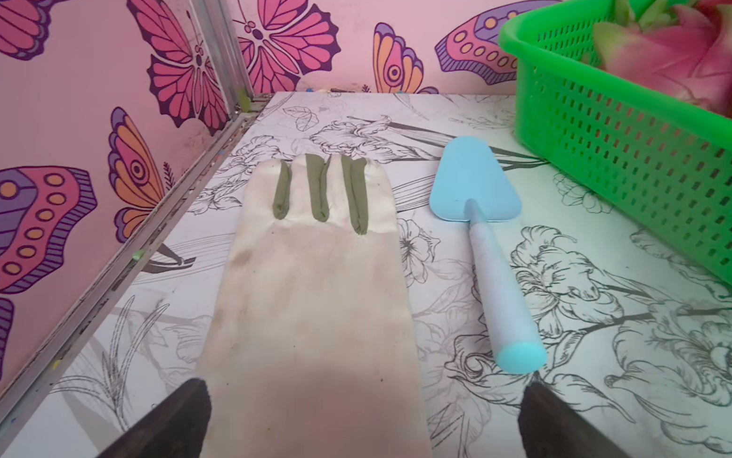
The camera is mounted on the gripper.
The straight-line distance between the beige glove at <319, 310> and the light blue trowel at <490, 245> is 12.5 centimetres.
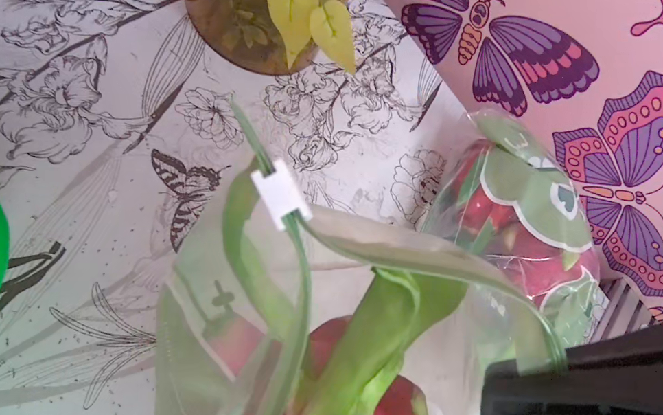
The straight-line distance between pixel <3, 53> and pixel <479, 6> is 48.2 centimetres.
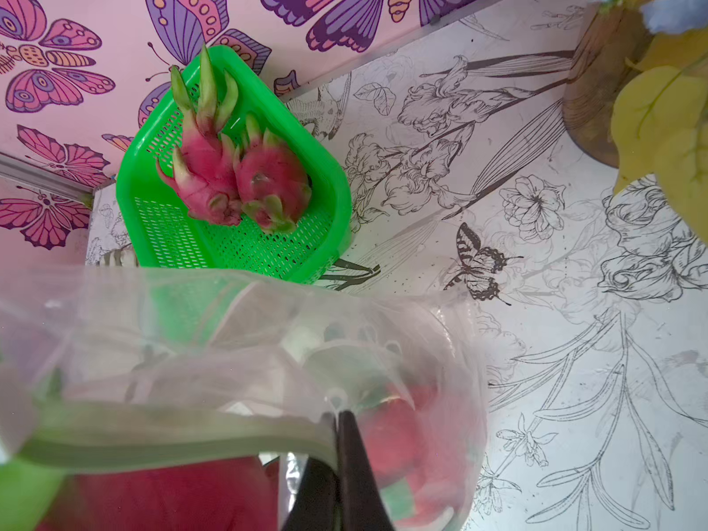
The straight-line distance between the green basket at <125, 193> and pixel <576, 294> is 58.1 centimetres.
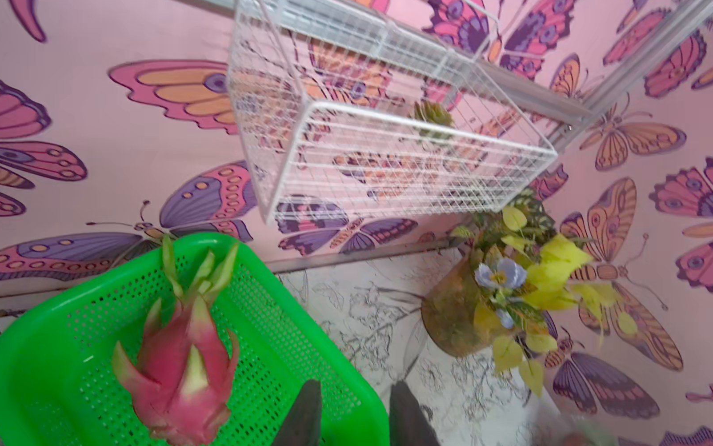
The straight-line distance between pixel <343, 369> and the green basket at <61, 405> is 30.1 centimetres.
